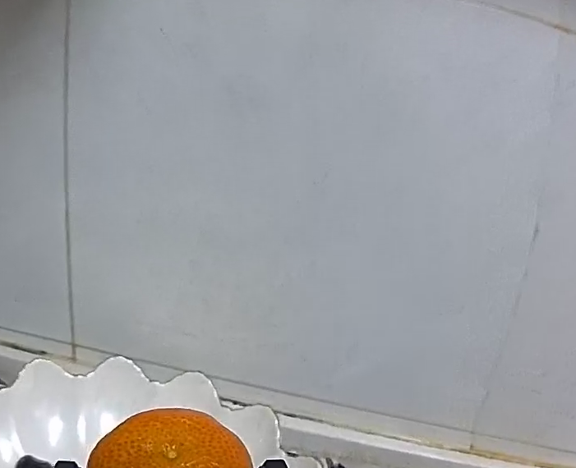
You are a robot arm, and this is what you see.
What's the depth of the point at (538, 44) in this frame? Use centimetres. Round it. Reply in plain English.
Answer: The distance from the camera to the point at (538, 44) comes out to 28 centimeters.
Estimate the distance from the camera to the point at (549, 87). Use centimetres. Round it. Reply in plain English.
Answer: From where the picture was taken, the point at (549, 87) is about 29 centimeters away.
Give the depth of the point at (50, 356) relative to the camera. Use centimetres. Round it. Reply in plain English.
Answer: The z-distance from the camera to the point at (50, 356) is 40 centimeters.
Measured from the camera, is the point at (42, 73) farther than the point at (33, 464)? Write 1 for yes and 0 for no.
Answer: 1
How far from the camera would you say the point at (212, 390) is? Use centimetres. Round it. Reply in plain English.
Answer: The distance from the camera to the point at (212, 390) comes out to 36 centimeters.
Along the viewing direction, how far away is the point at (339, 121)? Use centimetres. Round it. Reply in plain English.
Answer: The point at (339, 121) has a depth from the camera of 32 centimeters.
